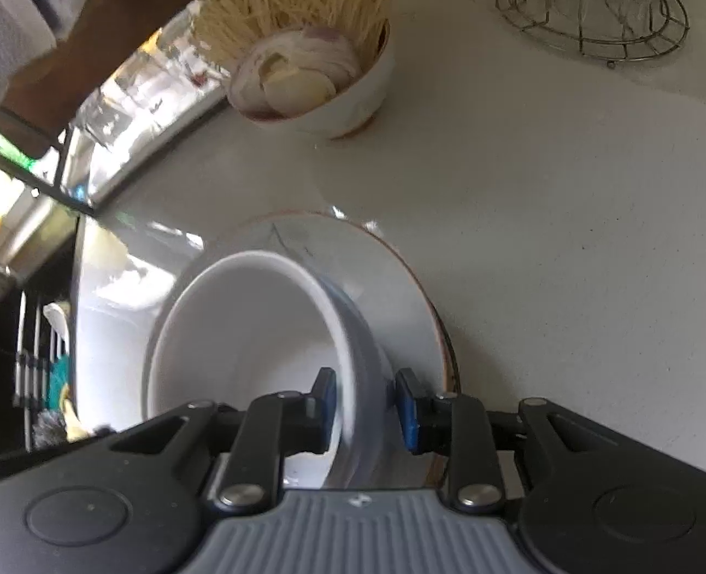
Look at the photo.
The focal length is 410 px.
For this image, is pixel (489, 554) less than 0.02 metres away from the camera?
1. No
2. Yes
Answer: 1
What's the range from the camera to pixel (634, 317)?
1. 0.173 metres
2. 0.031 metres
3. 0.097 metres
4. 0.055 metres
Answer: 1
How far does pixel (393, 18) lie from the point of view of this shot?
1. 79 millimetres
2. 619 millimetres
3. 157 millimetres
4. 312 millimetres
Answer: 4
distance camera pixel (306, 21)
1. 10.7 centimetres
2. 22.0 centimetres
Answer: 2
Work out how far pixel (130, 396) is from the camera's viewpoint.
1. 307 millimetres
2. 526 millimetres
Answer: 1
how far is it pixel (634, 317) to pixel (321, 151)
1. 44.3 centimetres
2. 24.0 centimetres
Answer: 2
